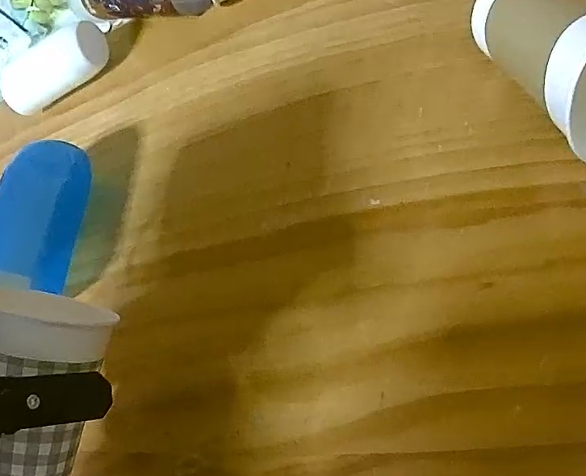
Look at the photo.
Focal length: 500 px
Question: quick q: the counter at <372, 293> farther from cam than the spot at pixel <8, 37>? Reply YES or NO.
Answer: NO.

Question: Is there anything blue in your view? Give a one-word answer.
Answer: Yes

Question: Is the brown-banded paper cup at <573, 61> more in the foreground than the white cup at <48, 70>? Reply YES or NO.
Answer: YES.

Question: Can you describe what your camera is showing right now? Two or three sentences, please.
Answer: I'm looking down at a wooden surface with a clear grain, mostly empty in the middle. On the left are a checked cup with a white rim and a blue object with a rounded end, and a white cylindrical object lies near the top left corner. At the top right there is part of a white and brown cup.

